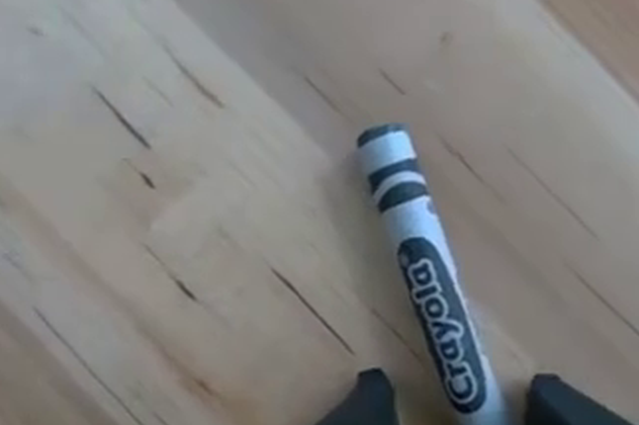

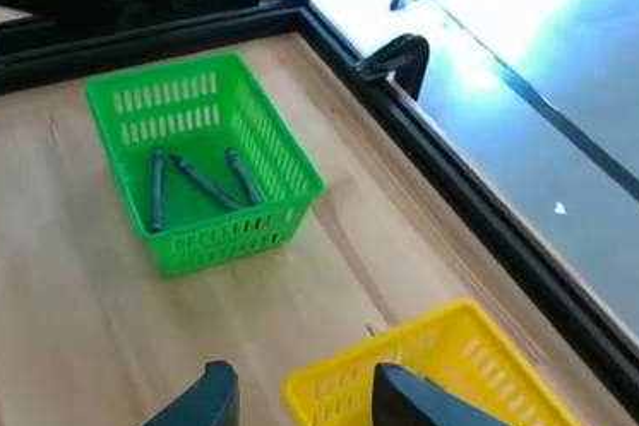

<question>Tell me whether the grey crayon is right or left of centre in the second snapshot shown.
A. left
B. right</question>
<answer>A.</answer>
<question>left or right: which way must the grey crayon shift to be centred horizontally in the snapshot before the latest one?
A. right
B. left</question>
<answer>B.</answer>
